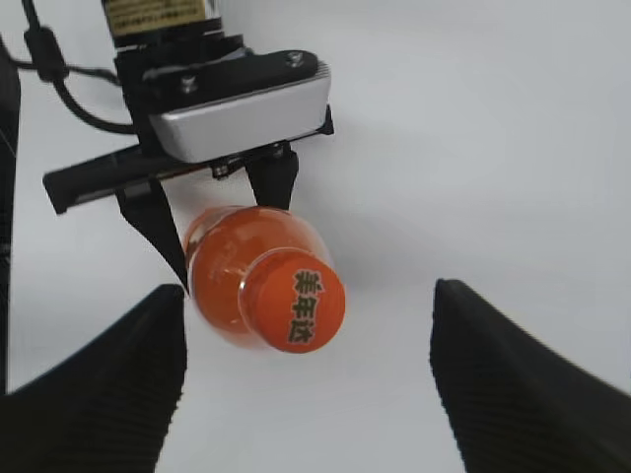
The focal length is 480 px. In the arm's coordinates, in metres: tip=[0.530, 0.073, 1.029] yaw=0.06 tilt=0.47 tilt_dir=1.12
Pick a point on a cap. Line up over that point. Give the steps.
Cap: at (296, 301)
Going straight down, the gripper lands at: (294, 303)
Error right in the image ≈ 0.001 m
Error up in the image ≈ 0.001 m
Image right, in the arm's axes = (cos(yaw), sin(yaw)) = (cos(0.06), sin(0.06)) = (0.998, 0.060)
Image up, in the arm's axes = (-sin(yaw), cos(yaw)) = (-0.060, 0.998)
Move = error right × image right + error up × image up = 0.001 × (0.998, 0.060) + 0.001 × (-0.060, 0.998) = (0.001, 0.001) m
Target = tip + move = (0.530, 0.073) + (0.001, 0.001) = (0.531, 0.074) m
Distance to move = √(0.001² + 0.001²) = 0.001 m
Lined up already (within 0.02 m)? 0.001 < 0.02, so yes
